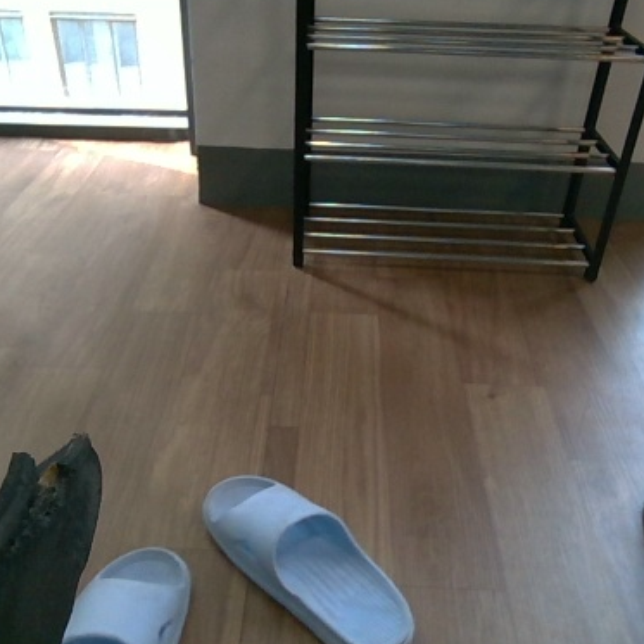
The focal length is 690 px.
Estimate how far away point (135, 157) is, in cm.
156.7
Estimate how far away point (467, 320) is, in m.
1.02
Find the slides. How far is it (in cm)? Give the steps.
Pixel: (308, 565)
Opposite edges: (279, 603), (346, 528)
Span in pixels = sqrt((346 - 279)**2 + (603 - 528)**2) = 101 px
Real span ~ 9.1 cm
Distance = focal length * real span / span in pixels = 690 * 9.1 / 101 = 62.2 cm
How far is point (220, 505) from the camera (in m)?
0.70
